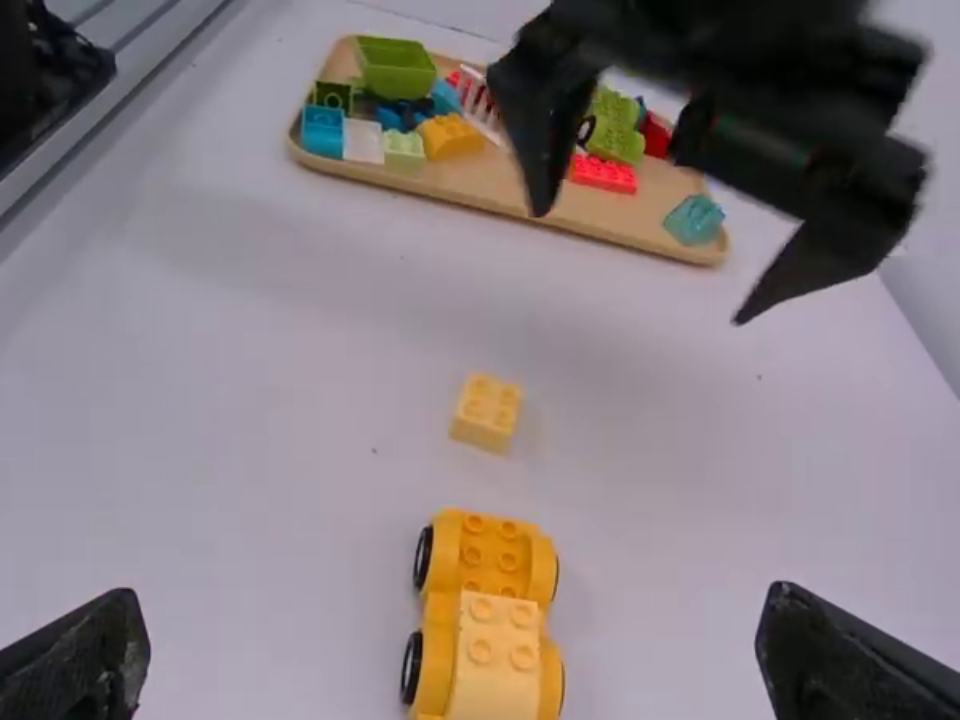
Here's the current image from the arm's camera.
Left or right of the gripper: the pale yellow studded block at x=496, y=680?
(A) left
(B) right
B

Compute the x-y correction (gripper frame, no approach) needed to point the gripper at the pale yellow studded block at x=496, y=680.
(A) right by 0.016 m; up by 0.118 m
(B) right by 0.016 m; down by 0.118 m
B

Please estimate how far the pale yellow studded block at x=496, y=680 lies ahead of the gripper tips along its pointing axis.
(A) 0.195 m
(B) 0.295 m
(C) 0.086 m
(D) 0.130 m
C

